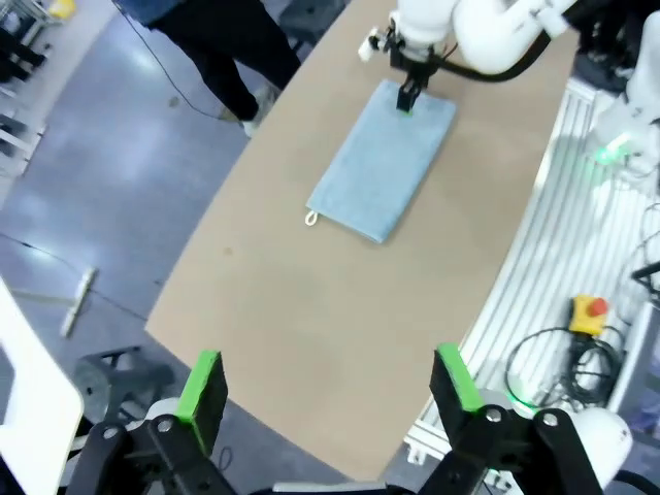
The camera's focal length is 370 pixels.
[request] How far is the surface at (233, 236) from me, looking through this camera? Use feet.
[reply] 2.6
[request] Which has the lower depth value, the surface at (517, 320) or the surface at (220, 150)?
[reply] surface at (517, 320)
[request] Tell me how far into the scene the surface at (406, 202) sits, measured from the camera. Use feet.
[reply] 2.3
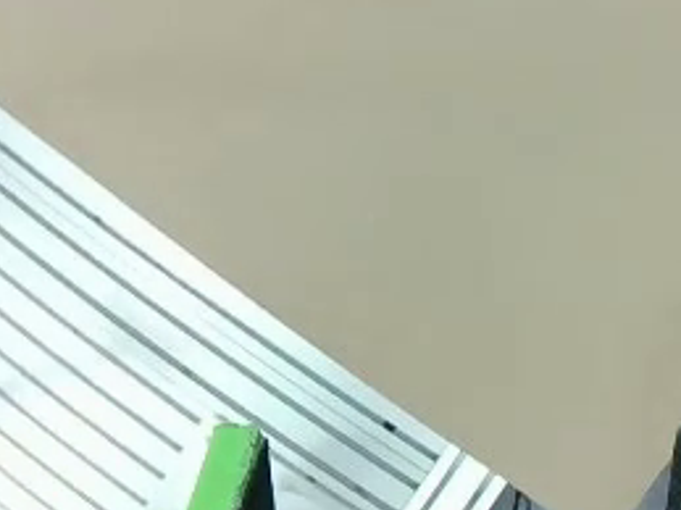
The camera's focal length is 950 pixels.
[request] How far is the surface at (77, 240) from me, looking through this camera? Use feet.
[reply] 2.7
[request] Which has the lower depth value, the surface at (203, 230) or the surface at (272, 358)?
[reply] surface at (203, 230)
[request] Tell me how far into the scene the surface at (187, 371) sits, measured from the camera. Use feet.
[reply] 2.6
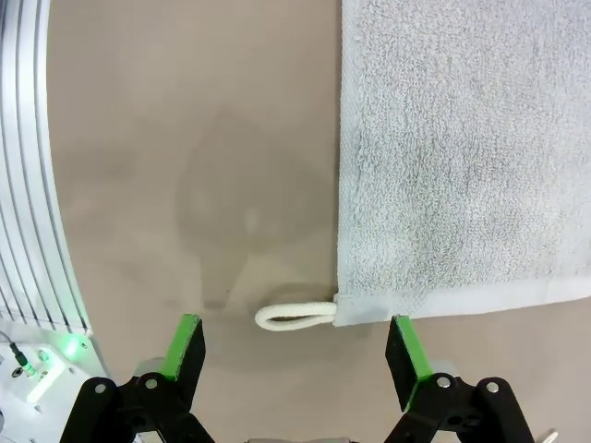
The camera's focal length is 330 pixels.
[request] How far is the surface at (83, 89) from me, looking through this camera? Use feet.
[reply] 0.4
[request] Which has the lower depth value, the surface at (142, 309) or the surface at (520, 31)?
[reply] surface at (520, 31)
[request] Tell me how far into the scene the surface at (118, 322) sits, measured from the camera. Use feet.
[reply] 0.5
